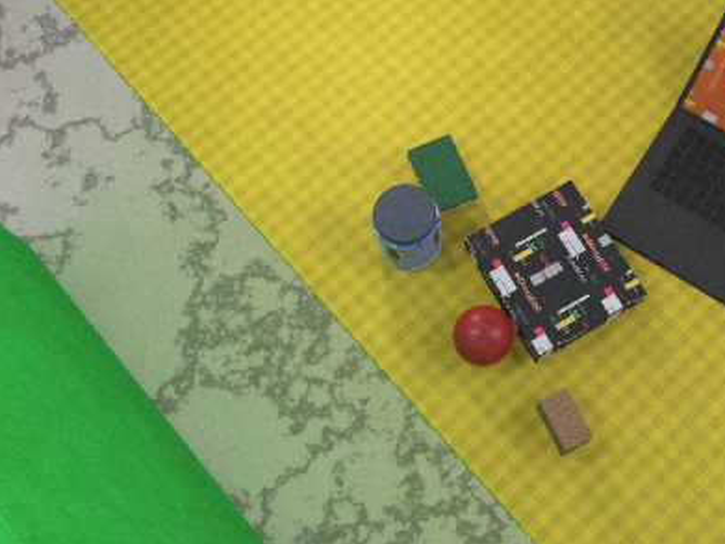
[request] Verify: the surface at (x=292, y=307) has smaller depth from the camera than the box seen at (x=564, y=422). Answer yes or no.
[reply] no
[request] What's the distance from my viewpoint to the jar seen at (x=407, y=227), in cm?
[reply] Depth: 114 centimeters.
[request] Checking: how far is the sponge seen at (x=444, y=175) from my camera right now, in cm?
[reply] It's about 124 centimeters away.
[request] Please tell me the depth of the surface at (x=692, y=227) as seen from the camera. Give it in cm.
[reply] 120 centimeters.
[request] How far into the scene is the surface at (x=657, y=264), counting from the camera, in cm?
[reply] The depth is 120 centimeters.
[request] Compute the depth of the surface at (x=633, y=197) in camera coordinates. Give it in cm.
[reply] That's 122 centimeters.
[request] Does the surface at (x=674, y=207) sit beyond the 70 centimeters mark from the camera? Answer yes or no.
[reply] yes
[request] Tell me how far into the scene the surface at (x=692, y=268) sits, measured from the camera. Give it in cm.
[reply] That's 118 centimeters.
